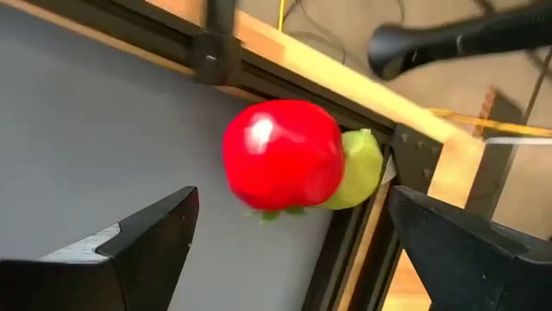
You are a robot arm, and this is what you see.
Prompt: How much distance separates the camera from the point at (462, 293)?
Response: 2.9 inches.

Prompt: What depth would a depth sensor at the camera report for the point at (129, 95)?
Response: 6.1 inches.

Prompt: Quick check: how far is the point at (275, 278) from the point at (218, 249)?
Response: 2.2 inches.

Prompt: Assess if the point at (218, 249) is at a larger distance from the camera than the point at (379, 105). Yes or no?
Response: No.

Prompt: What's the camera depth reading for the point at (56, 42)?
Response: 5.4 inches.

